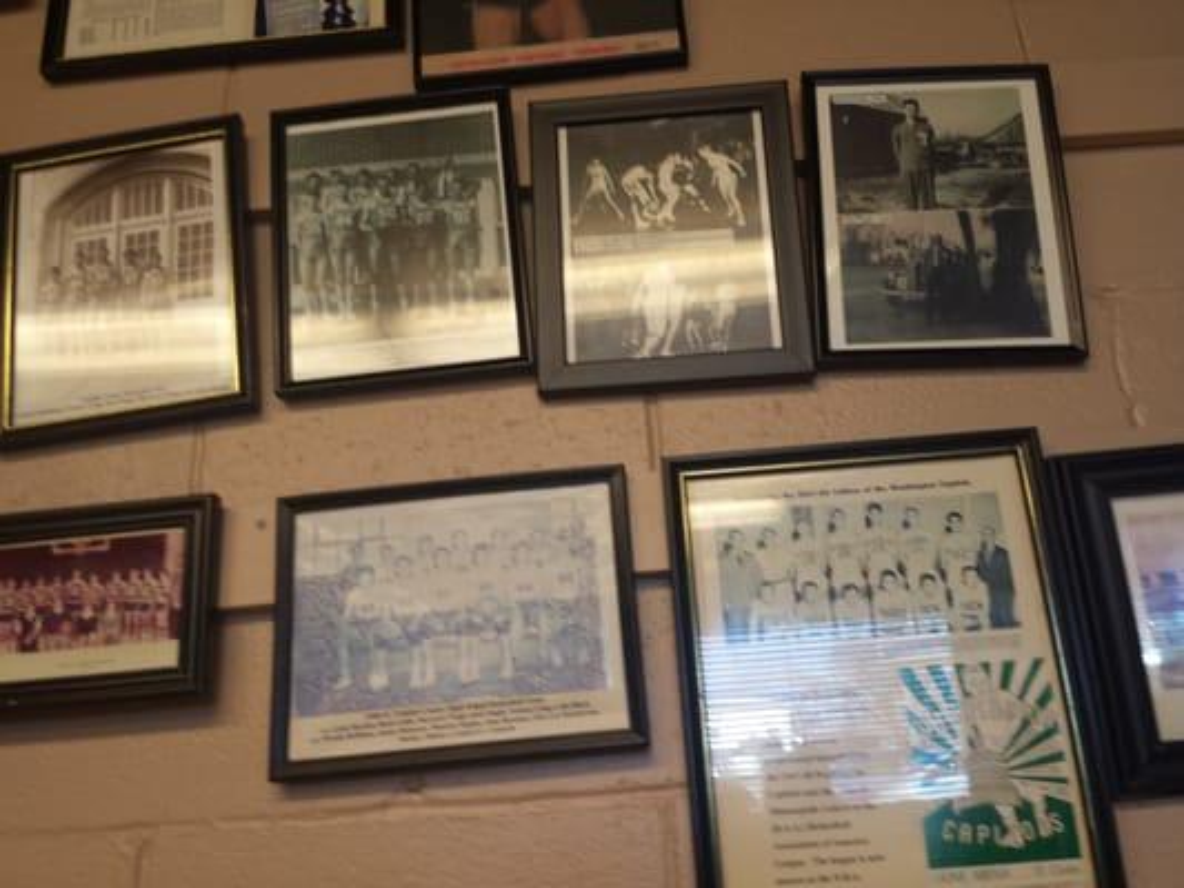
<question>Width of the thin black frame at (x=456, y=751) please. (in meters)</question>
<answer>0.31m</answer>
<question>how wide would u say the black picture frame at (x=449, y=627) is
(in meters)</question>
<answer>0.31m</answer>
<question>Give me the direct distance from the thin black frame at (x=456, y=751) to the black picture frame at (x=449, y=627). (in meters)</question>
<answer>0.11m</answer>
